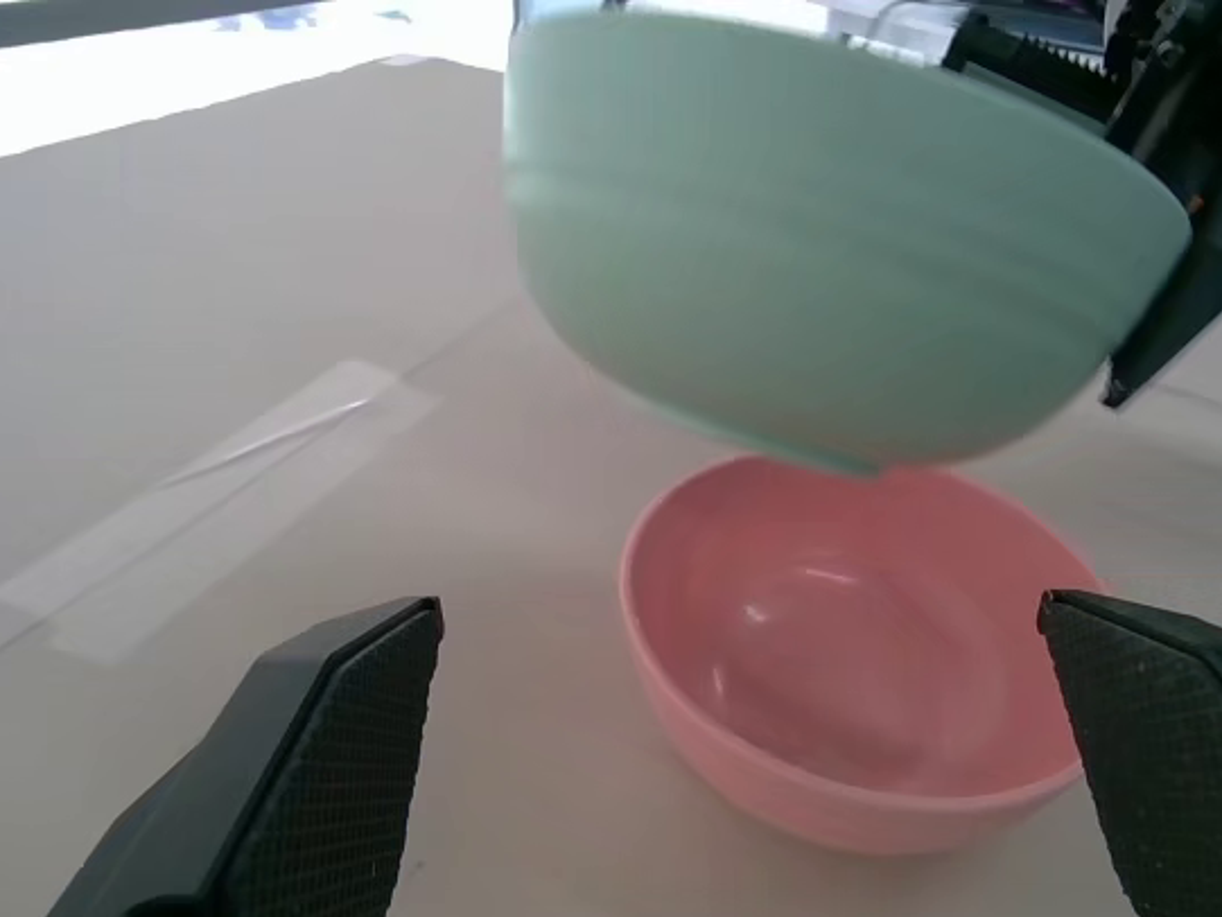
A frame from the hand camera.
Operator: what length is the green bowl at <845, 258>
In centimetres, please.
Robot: 11.6 cm.
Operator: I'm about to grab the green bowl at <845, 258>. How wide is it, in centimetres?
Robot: 6.8 cm.
